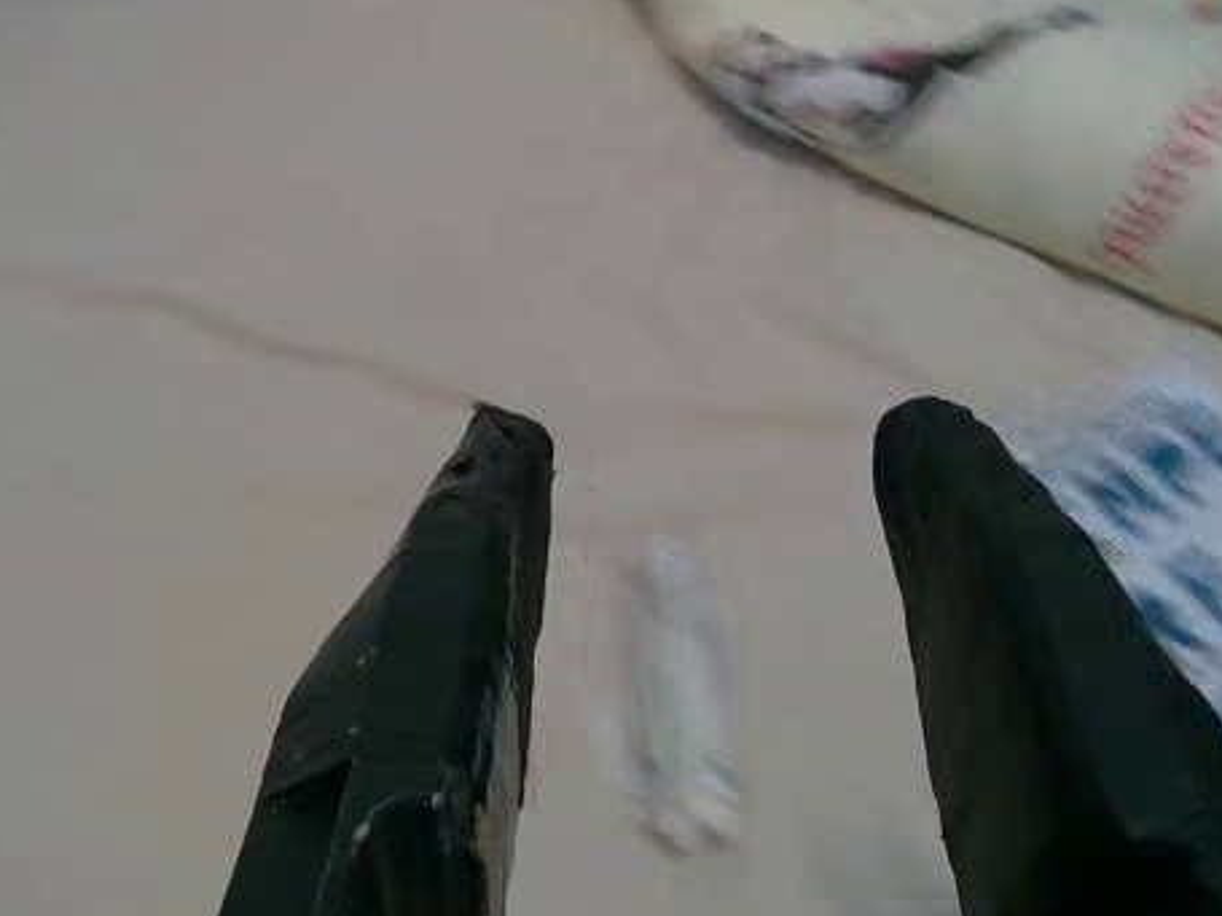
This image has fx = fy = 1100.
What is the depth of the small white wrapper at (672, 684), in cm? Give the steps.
Actual size ≈ 14.2 cm
Opposite edges: (657, 544), (690, 853)
Apparent size = sqrt((690 - 657)^2 + (853 - 544)^2) = 311 px
Depth = focal length * actual size / apparent size = 1100 * 14.2 / 311 = 50.2 cm
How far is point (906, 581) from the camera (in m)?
0.097
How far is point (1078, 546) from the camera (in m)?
0.078
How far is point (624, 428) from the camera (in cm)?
59.6
